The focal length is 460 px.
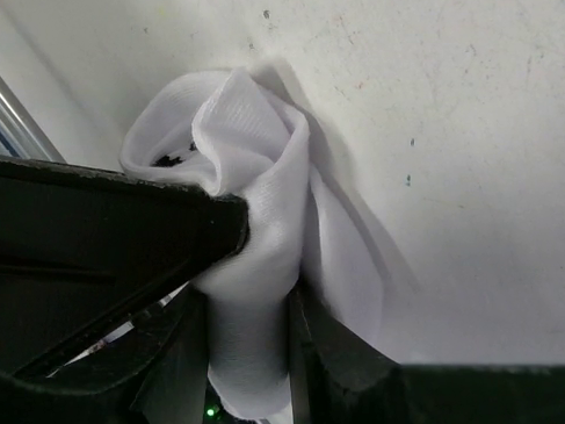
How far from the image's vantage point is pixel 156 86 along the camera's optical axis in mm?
146

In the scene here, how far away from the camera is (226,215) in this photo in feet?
0.367

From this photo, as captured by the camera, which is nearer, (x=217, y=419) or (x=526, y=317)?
(x=526, y=317)

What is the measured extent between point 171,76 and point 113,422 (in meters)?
0.108

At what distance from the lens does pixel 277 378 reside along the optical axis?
0.138 m

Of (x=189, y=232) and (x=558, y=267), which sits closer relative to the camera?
(x=558, y=267)

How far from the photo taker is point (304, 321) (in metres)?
0.101

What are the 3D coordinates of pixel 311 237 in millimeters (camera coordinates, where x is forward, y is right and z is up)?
(124, 8, -7)

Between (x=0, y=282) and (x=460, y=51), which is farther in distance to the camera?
(x=0, y=282)

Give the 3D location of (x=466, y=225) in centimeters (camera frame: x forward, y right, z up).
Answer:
(9.7, 3.9, -0.3)

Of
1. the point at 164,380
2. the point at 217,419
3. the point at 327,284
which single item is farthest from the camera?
the point at 217,419

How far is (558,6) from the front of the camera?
0.064 metres

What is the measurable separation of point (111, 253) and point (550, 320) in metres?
0.099

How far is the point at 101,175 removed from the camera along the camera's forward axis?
0.338ft

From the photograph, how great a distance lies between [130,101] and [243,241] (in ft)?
0.265

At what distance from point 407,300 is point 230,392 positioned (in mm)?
60

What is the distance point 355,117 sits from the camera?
10.0 centimetres

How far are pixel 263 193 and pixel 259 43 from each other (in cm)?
3.5

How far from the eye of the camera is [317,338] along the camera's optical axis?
0.298 feet

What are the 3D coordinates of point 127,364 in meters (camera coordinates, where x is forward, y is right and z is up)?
(0.076, -0.027, -0.026)

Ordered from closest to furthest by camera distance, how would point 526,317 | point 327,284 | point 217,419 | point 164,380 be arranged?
point 164,380 → point 526,317 → point 327,284 → point 217,419

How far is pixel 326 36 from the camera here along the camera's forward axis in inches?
3.61

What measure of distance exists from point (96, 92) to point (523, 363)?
16.9 centimetres
